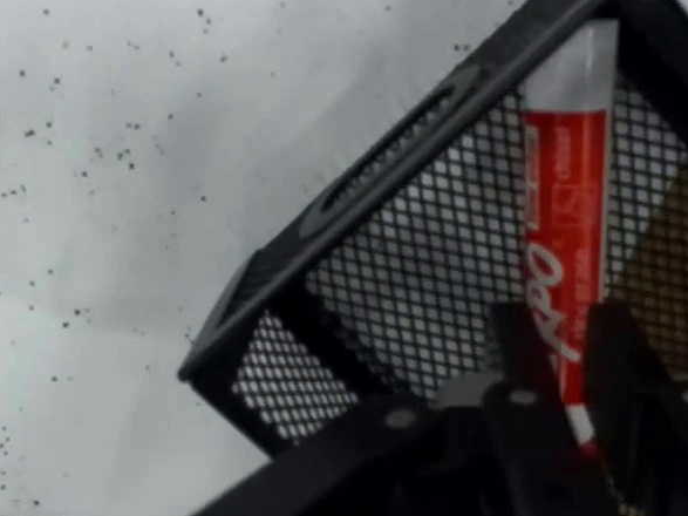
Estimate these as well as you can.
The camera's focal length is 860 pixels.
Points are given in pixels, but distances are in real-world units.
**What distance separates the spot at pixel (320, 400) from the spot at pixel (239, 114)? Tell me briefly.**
Just about 0.069 m.

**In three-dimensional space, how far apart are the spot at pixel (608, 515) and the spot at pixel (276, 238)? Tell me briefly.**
Around 0.116 m, point to point.

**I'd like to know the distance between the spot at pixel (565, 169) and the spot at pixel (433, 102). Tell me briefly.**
Approximately 0.029 m.

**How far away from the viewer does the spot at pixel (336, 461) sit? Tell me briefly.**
Maybe 0.110 m.

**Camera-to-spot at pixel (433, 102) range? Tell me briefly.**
Somewhere near 0.167 m.

